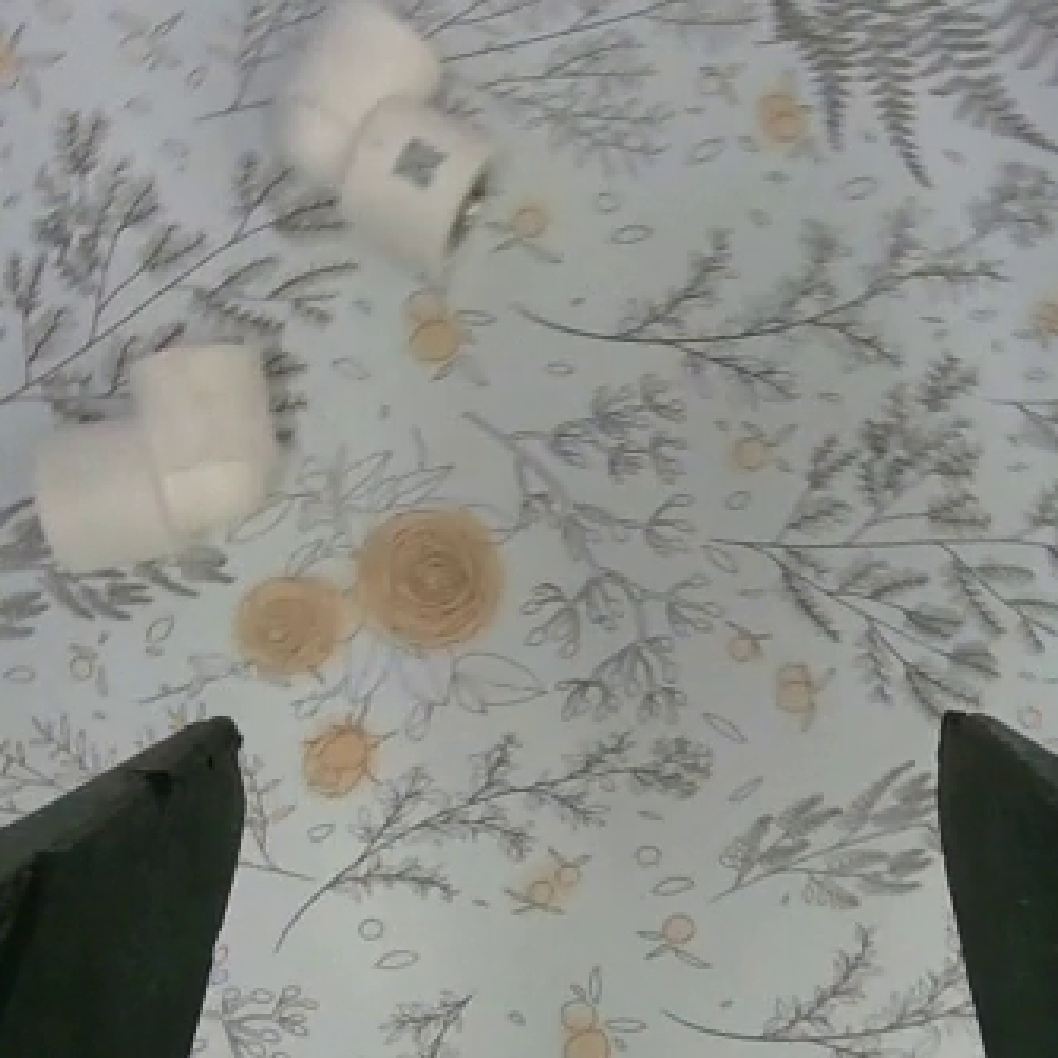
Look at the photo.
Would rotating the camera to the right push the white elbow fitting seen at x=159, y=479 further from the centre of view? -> Yes
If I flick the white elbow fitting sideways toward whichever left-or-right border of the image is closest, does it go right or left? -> Left
